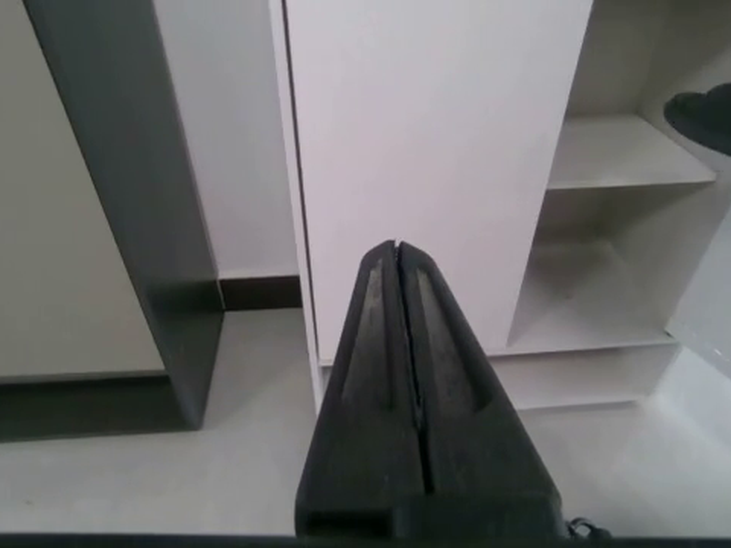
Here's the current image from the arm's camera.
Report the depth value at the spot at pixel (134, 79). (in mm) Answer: roughly 526 millimeters
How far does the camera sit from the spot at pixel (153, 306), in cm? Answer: roughly 55.0 centimeters
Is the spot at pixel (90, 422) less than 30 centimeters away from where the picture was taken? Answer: no
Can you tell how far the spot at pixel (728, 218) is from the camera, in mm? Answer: roughly 562 millimeters
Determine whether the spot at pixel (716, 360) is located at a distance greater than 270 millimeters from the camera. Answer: yes
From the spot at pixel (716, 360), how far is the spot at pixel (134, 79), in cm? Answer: roughly 75.4 centimeters
